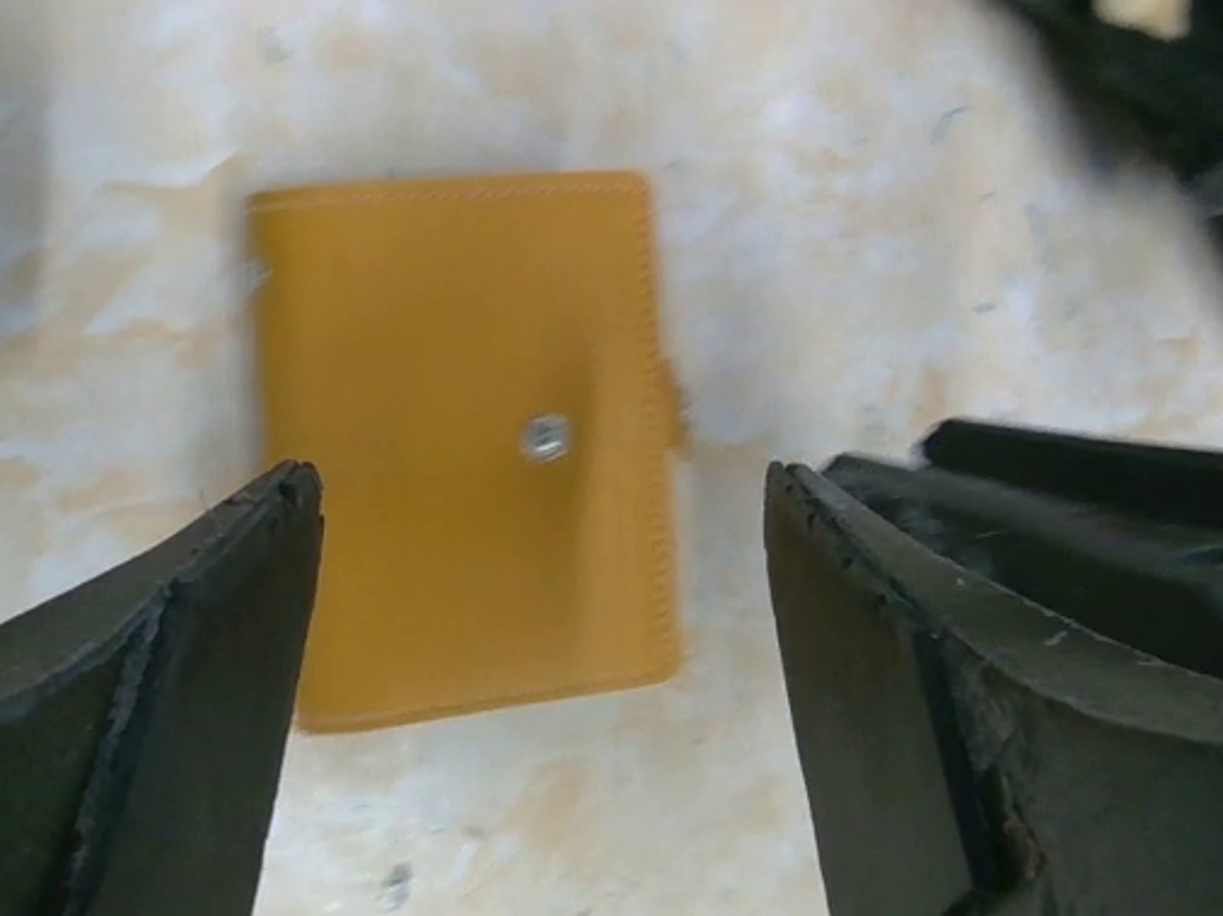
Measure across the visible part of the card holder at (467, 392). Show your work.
Actual span ≈ 10.3 cm
Opposite edges: (447, 178), (496, 705)
Span in the image = sqrt((496 - 447)^2 + (705 - 178)^2) = 529 px
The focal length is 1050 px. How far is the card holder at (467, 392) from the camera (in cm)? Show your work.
Depth = focal length * actual span / span in the image = 1050 * 10.3 / 529 = 20.4 cm
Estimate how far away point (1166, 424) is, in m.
0.369
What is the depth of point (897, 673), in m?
0.094
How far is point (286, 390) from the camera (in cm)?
19.7
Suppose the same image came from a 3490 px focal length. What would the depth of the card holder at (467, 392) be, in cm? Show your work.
Depth = focal length * actual span / span in the image = 3490 * 10.3 / 529 = 68.0 cm
